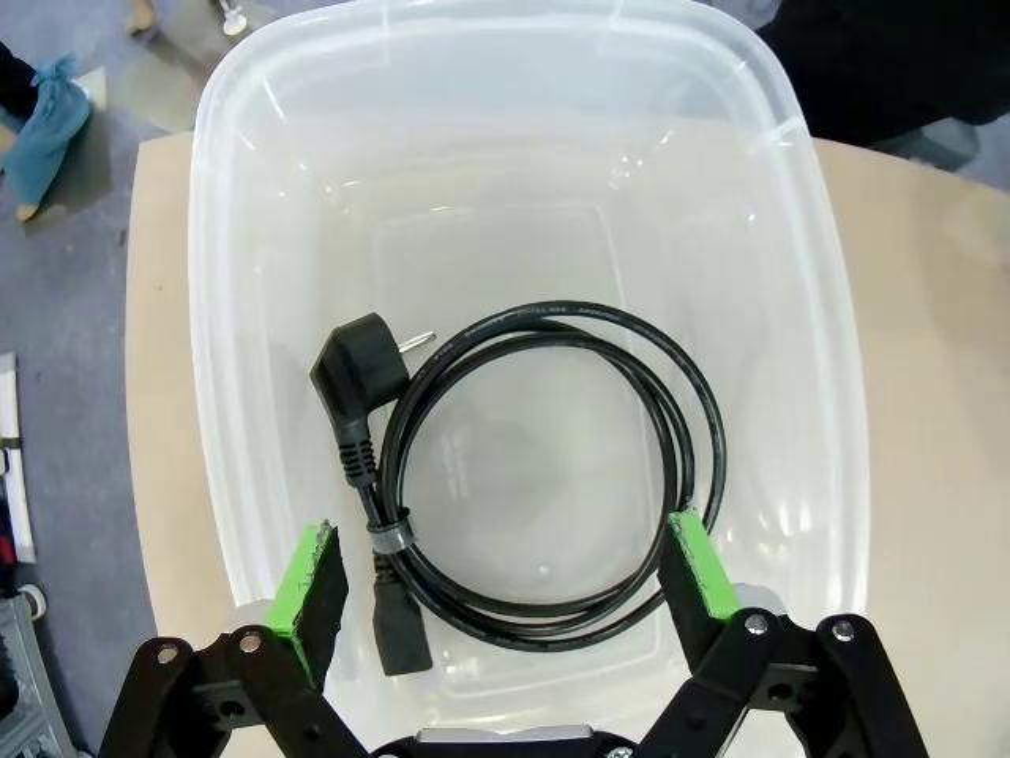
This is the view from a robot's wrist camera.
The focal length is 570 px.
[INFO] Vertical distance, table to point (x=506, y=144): 2 centimetres.
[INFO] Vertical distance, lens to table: 27 centimetres.
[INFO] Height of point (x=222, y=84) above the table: 11 centimetres.
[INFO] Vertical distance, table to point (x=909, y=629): 0 centimetres.
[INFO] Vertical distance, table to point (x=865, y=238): 0 centimetres.
